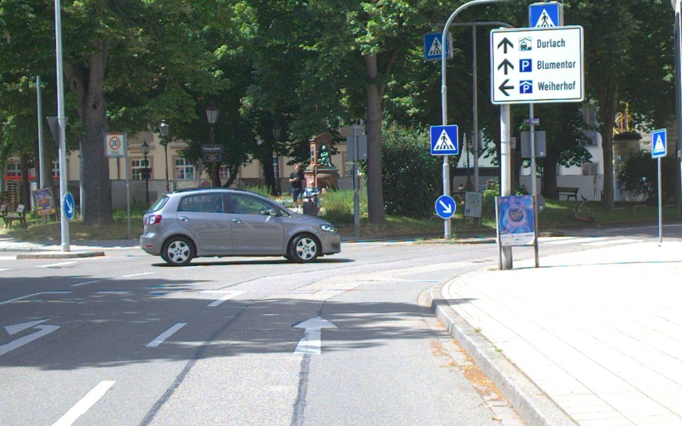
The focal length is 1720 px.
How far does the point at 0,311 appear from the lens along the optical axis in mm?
20949

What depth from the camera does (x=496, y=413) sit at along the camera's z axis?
11.3 meters

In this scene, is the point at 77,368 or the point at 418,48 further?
the point at 418,48

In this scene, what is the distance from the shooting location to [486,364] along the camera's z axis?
1443 cm

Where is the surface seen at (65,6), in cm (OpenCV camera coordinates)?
(-758, -564, 4723)

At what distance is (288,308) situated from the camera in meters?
21.7

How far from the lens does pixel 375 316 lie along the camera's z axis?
799 inches

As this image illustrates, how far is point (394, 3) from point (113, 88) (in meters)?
8.54

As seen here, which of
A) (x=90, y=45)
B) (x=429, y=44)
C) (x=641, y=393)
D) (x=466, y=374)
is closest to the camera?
(x=641, y=393)

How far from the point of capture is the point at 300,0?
180 ft

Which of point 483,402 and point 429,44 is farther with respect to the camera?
point 429,44

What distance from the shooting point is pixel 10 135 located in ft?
247

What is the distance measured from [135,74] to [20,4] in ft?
27.5

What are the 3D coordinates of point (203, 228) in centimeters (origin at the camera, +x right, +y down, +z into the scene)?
(-281, 32, 3496)

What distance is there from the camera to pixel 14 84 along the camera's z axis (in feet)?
195

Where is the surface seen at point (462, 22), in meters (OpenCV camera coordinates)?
(3.82, -5.92, 53.71)

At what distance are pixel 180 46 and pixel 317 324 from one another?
113 feet

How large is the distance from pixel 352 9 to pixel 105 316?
3123cm

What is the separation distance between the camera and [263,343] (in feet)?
54.0

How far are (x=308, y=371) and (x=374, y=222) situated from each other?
3750cm

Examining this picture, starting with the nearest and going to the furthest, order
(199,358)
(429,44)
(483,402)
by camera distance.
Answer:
(483,402) < (199,358) < (429,44)

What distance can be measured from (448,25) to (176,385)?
127 ft

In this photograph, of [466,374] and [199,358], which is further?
[199,358]
